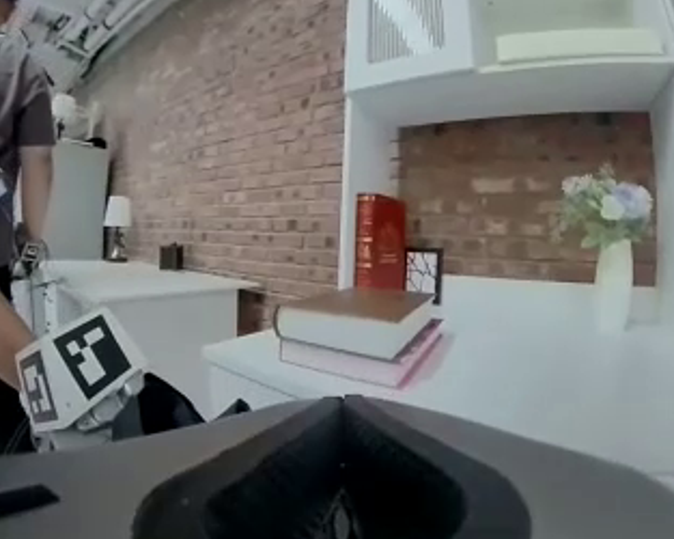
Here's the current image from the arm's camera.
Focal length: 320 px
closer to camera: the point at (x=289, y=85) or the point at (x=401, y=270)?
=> The point at (x=401, y=270)
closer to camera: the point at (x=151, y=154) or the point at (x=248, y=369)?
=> The point at (x=248, y=369)
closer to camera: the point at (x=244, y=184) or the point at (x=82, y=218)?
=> The point at (x=244, y=184)
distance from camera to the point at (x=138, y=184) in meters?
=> ~1.87 meters
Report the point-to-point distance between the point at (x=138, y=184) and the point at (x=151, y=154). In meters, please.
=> ~0.23 meters
